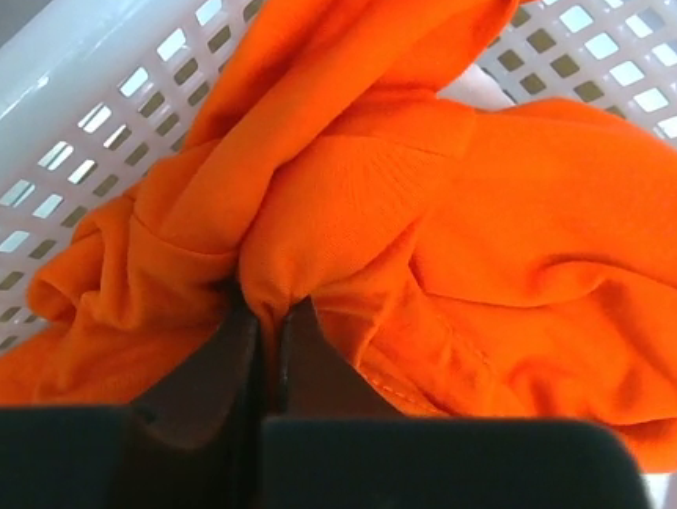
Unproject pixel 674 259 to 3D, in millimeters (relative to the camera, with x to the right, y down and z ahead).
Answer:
(86, 1, 161)

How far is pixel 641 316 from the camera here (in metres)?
0.17

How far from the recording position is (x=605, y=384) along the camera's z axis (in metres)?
0.17

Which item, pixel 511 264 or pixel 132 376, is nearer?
pixel 132 376

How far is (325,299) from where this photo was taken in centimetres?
13.5

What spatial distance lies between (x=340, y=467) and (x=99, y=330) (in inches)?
4.81

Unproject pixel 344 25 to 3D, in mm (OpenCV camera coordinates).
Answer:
(1, -49, 130)

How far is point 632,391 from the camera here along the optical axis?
171 mm

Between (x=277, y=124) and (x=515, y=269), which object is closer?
(x=277, y=124)

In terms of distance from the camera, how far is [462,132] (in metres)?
0.14

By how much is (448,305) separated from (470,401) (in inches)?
0.96

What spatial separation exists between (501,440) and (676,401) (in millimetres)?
160

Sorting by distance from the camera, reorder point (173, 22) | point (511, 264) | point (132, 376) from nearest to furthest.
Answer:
point (173, 22) < point (132, 376) < point (511, 264)

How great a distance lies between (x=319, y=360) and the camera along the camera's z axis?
0.10m

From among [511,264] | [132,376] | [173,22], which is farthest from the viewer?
[511,264]

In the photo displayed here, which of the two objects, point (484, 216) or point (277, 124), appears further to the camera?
point (484, 216)

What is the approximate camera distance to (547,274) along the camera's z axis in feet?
0.54

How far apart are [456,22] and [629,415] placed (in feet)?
0.38

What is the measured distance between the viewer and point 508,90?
19.4 cm

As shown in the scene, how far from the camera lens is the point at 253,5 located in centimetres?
13.2

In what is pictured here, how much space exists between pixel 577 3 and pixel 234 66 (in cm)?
9.2

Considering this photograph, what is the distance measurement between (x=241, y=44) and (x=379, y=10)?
0.099 ft

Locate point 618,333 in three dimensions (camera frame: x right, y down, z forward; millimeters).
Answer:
(75, 21, 171)
